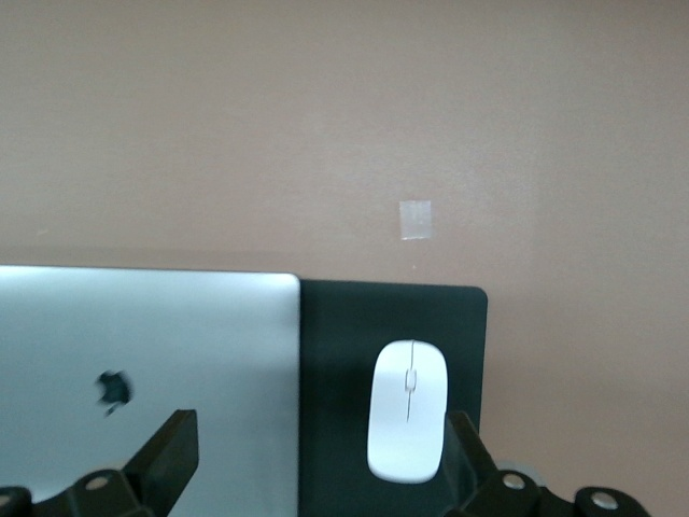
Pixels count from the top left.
What depth does the camera see pixel (27, 68) at, in m?
about 0.345 m
What's the camera's distance to pixel (540, 438), in m?
about 0.333 m
Tell me the distance between the camera and pixel (82, 313). Give it in m.
about 0.342 m
